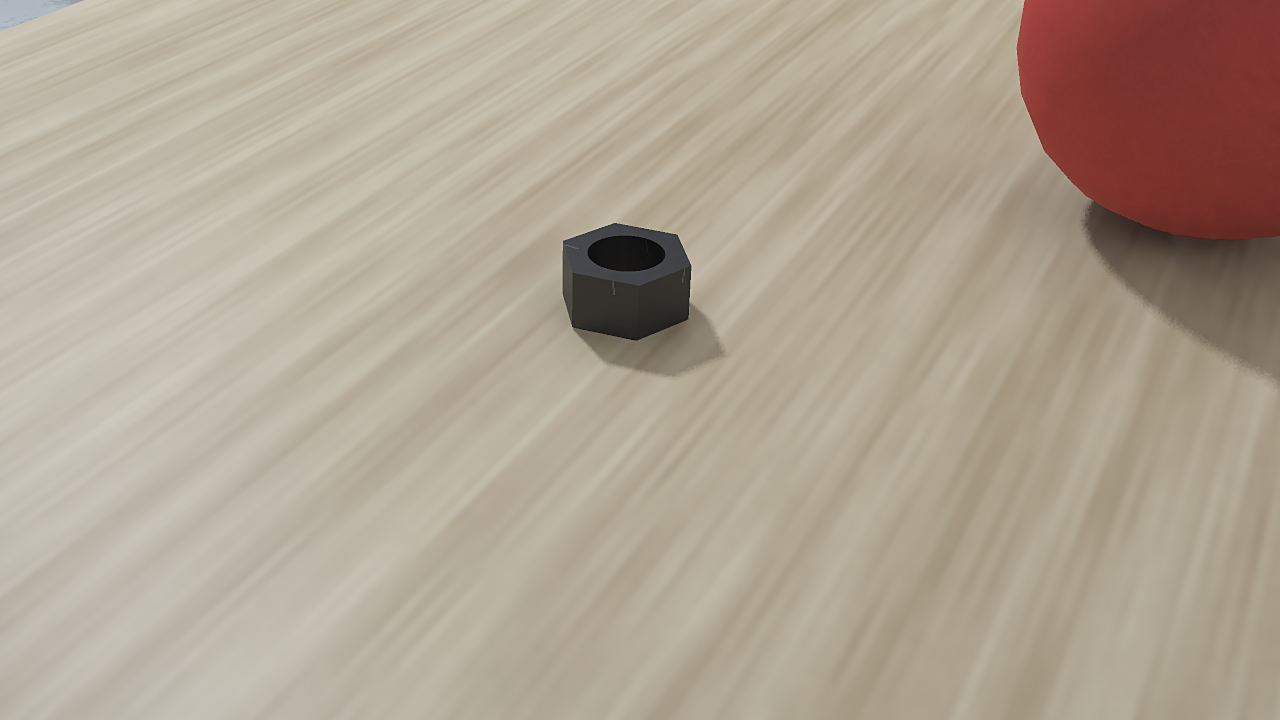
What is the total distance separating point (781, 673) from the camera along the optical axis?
6.97 inches

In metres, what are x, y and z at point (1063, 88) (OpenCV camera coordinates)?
(0.073, -0.047, 0.259)

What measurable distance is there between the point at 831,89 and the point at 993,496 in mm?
152

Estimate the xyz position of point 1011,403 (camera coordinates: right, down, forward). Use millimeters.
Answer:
(56, 7, 229)

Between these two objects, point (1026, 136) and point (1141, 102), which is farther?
point (1026, 136)

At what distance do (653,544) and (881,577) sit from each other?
0.030m

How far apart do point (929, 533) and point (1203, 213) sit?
9.3cm

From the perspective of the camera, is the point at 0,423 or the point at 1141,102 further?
the point at 1141,102

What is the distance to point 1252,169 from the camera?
246 mm

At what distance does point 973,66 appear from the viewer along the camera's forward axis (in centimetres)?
35.3

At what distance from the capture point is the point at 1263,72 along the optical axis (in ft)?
0.778

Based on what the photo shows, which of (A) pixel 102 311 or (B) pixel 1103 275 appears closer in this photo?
(A) pixel 102 311

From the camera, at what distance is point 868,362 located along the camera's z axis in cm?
23.8

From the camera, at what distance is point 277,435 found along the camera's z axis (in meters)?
0.215

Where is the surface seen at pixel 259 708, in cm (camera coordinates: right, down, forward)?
(-4.3, 3.9, 17.0)

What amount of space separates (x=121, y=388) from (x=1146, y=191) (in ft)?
0.558

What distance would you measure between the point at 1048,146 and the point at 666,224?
0.232ft

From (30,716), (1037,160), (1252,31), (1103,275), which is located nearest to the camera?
(30,716)

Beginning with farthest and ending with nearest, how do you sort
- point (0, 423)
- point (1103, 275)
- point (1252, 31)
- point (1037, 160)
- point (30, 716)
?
point (1037, 160) → point (1103, 275) → point (1252, 31) → point (0, 423) → point (30, 716)

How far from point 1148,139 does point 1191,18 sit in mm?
21

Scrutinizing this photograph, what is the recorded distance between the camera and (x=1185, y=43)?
24.0cm

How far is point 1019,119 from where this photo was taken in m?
0.326

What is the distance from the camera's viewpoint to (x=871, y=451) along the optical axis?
0.217 m
